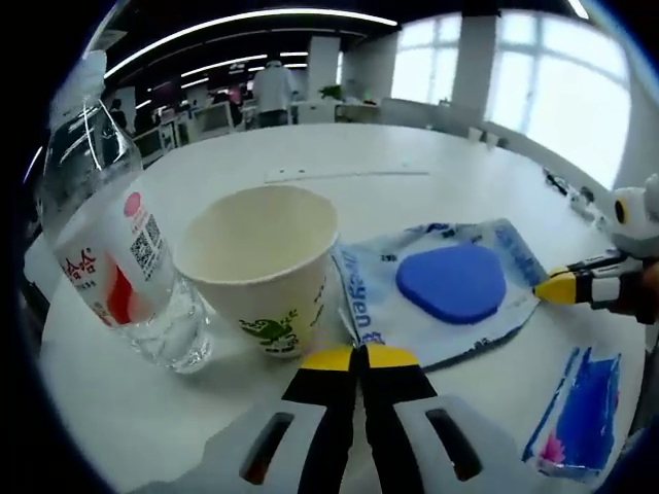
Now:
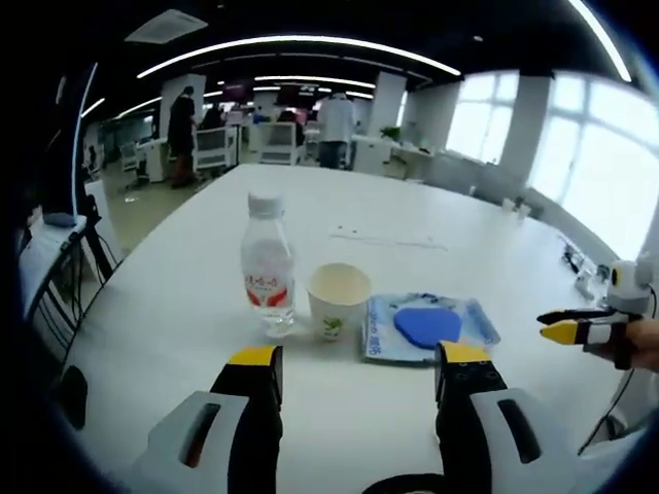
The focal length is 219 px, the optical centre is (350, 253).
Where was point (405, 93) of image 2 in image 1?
[340, 53]
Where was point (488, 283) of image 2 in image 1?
[495, 207]
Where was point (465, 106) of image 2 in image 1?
[406, 54]
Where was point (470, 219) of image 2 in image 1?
[441, 147]
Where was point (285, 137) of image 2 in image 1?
[221, 119]
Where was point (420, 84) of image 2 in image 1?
[355, 42]
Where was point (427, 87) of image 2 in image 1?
[363, 43]
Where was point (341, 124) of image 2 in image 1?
[277, 92]
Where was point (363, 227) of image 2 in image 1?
[314, 167]
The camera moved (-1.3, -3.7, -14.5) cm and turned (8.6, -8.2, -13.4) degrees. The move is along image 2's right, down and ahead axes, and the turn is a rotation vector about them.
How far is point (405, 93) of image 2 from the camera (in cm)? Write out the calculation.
In image 1: (340, 53)
Lens distortion: too large to triangulate
Estimated depth: about 473.9 cm
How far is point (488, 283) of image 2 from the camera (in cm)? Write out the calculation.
In image 1: (495, 207)
Lens distortion: too large to triangulate
Estimated depth: about 41.8 cm
